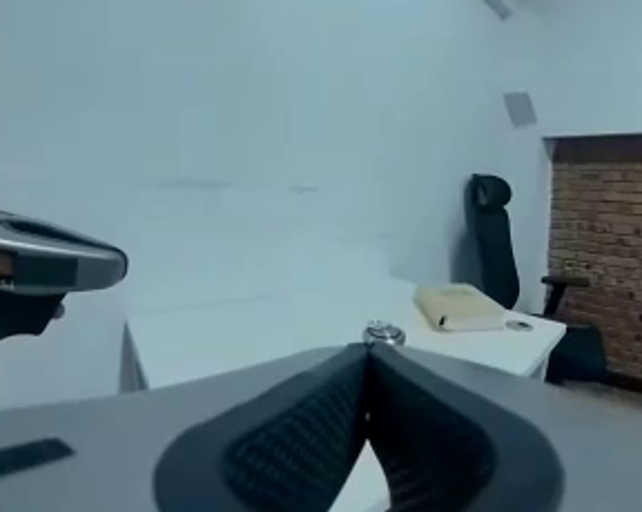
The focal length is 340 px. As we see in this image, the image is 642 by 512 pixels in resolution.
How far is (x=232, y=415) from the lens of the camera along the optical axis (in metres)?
0.07

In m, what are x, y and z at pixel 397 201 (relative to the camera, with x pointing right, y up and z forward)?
(0.272, 0.190, 1.166)

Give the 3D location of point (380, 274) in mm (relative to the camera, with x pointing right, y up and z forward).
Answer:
(203, -69, 1175)

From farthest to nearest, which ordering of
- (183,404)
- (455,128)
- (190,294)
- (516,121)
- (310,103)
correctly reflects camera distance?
(516,121) > (455,128) > (310,103) > (190,294) > (183,404)

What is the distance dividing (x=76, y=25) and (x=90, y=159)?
28.3cm

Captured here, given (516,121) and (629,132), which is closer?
(629,132)

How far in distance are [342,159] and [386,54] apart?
43.2cm

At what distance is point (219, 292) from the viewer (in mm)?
845

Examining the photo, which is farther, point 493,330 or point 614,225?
point 614,225

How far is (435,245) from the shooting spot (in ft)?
4.45

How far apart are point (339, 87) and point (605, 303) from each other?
1.90 metres

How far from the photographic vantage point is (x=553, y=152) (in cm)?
169.0

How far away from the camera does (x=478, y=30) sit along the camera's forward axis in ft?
4.37

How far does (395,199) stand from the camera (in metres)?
1.16

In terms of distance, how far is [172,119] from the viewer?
69.4 centimetres

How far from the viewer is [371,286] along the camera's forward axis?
1060 millimetres

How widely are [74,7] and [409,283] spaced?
1.15m

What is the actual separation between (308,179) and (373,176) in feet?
0.84

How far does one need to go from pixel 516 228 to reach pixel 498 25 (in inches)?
46.97

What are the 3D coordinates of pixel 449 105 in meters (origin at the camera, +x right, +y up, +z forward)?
(0.542, 0.629, 1.263)

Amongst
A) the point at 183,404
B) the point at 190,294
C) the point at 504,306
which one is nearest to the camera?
the point at 183,404

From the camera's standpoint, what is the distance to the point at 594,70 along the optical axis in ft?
4.23
